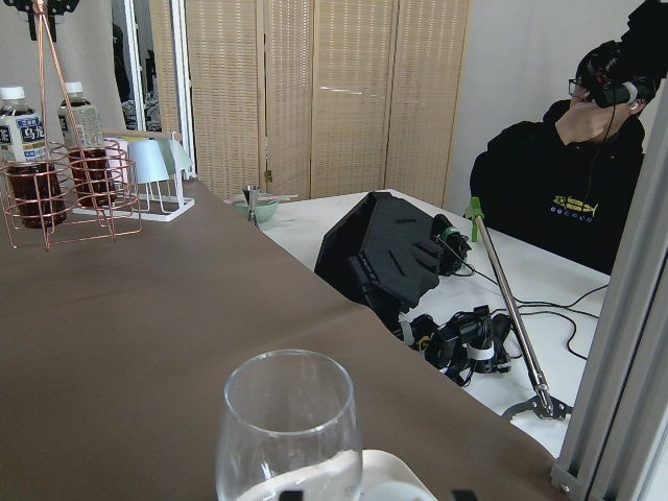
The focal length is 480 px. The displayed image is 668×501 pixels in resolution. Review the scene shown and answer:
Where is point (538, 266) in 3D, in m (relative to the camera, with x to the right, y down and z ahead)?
(0.473, 0.042, 1.127)

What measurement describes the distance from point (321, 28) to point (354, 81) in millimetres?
263

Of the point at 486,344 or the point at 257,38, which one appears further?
the point at 257,38

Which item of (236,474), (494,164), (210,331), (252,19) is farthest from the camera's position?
(252,19)

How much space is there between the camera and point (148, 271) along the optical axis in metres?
0.80

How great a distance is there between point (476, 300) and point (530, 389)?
0.28 m

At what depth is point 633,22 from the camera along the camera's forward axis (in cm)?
92.2

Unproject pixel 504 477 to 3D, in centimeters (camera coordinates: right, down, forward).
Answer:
(15.3, 20.6, 43.4)

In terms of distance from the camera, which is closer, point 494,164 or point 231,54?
point 494,164

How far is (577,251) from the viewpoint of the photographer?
1219mm

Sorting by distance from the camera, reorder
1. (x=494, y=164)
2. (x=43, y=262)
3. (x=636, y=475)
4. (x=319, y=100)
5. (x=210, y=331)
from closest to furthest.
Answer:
(x=636, y=475) < (x=210, y=331) < (x=43, y=262) < (x=494, y=164) < (x=319, y=100)

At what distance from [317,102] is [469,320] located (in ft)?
5.37

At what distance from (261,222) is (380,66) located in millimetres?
1204

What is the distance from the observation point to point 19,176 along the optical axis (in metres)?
0.72

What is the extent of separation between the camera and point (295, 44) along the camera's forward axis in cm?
189.4

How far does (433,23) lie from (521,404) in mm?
1968

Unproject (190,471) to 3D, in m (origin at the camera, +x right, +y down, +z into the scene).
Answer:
(-0.129, 0.199, 0.431)

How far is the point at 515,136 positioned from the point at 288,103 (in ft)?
3.10

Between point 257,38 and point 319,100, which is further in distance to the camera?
point 319,100

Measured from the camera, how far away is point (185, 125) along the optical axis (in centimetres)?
125.1

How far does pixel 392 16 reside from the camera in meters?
2.10

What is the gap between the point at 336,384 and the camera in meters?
0.25

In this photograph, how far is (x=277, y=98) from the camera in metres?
1.83
